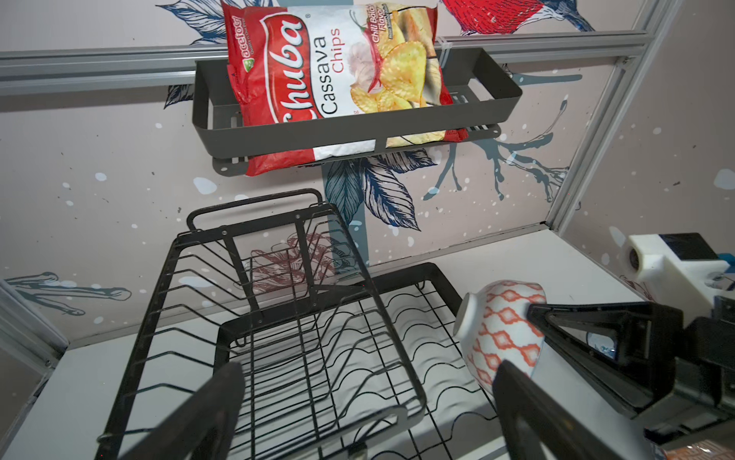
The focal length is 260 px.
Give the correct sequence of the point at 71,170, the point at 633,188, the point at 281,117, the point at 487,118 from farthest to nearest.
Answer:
1. the point at 633,188
2. the point at 71,170
3. the point at 487,118
4. the point at 281,117

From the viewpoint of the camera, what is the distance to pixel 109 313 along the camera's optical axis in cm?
50.6

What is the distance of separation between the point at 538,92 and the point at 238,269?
652 millimetres

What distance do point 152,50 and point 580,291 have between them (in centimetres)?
82.4

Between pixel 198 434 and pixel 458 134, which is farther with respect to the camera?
pixel 458 134

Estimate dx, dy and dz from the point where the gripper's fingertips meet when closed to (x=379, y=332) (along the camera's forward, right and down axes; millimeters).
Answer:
(371, 26, 130)

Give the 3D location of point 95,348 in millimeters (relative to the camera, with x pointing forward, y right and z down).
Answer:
(474, -497, 213)

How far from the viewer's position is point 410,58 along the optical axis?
0.321m

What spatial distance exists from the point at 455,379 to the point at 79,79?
0.614m

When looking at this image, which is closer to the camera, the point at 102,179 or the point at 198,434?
the point at 198,434

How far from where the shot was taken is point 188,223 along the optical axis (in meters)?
0.314

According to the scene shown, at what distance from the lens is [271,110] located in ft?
0.948

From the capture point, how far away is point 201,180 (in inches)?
17.24

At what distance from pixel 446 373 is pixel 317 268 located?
1.029 feet

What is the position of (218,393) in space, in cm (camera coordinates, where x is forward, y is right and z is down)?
(8.0, -4.6, 4.9)

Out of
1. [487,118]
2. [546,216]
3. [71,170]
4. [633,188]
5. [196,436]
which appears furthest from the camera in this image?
[546,216]

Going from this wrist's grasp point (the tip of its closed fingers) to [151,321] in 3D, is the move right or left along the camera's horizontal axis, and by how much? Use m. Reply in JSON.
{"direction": "left", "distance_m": 0.193}

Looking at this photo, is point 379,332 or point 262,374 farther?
point 379,332

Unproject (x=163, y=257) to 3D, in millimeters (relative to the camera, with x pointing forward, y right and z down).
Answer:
(484, -380, 57)

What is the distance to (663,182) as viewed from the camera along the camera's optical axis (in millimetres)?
528

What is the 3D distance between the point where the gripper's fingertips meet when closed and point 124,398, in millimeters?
204

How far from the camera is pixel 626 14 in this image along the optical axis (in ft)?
1.620

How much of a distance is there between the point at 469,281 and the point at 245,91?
538mm

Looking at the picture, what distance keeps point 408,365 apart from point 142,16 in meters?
0.473

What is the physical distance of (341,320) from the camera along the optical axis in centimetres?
48.4

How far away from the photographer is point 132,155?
0.388m

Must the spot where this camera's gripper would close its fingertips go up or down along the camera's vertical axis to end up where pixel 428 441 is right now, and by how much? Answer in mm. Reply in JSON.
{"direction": "down", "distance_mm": 220}
